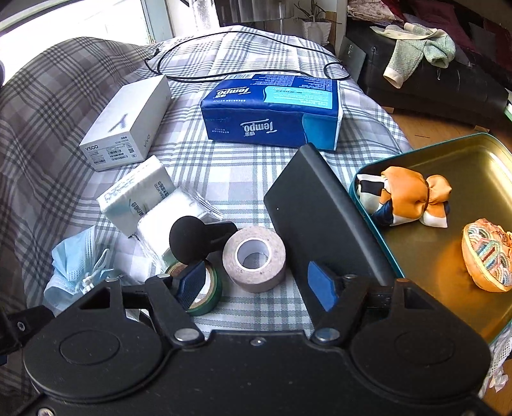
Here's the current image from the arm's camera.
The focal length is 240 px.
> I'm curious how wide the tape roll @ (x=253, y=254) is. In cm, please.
~4.6 cm
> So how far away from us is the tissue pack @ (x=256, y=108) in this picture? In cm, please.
~23.8 cm
